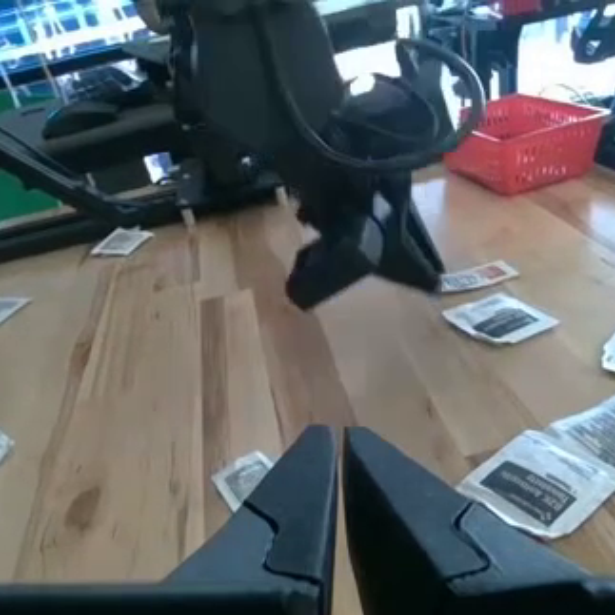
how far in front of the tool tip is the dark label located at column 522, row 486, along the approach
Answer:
5.6 inches
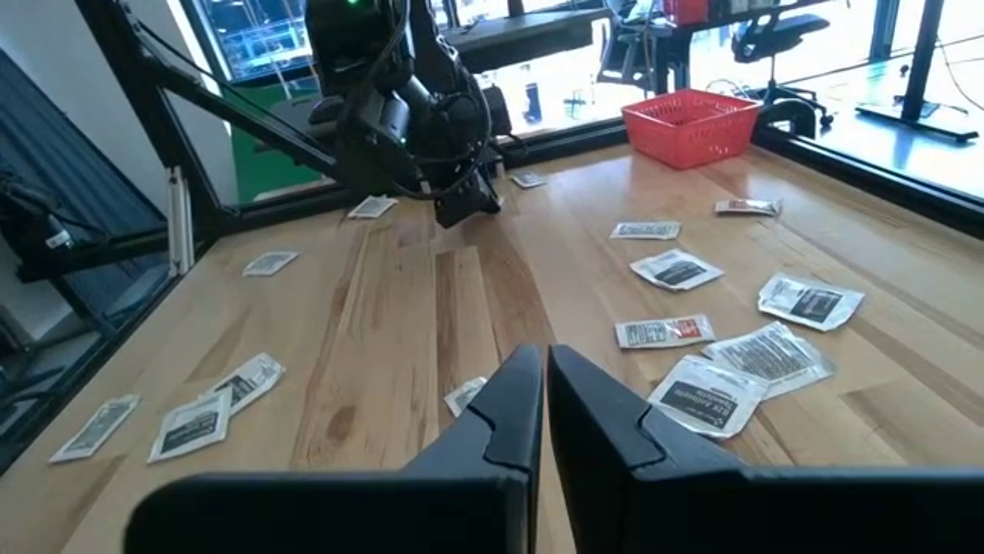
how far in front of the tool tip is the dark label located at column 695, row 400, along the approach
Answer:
5.7 inches
